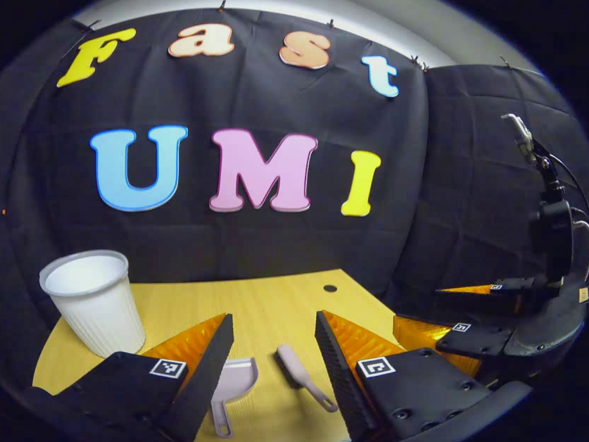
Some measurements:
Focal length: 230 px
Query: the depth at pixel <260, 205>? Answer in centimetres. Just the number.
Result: 63.4
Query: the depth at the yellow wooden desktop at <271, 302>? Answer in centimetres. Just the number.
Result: 61.0
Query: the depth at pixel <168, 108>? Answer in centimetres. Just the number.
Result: 44.9
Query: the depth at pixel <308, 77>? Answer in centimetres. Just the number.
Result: 54.1
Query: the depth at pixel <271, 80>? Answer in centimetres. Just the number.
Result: 51.2
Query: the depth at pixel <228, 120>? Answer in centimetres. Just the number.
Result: 51.9
